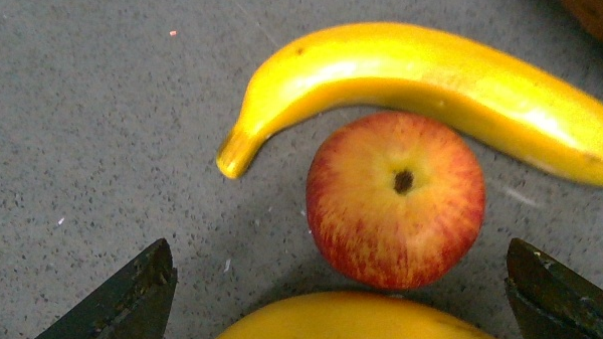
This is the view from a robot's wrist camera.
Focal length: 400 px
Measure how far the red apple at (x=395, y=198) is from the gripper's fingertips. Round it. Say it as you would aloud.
Four centimetres.

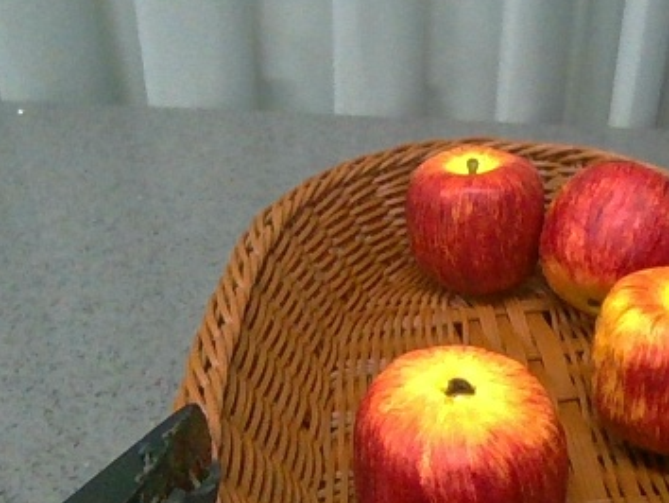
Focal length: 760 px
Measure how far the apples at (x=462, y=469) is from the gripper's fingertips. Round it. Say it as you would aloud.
Eleven centimetres.

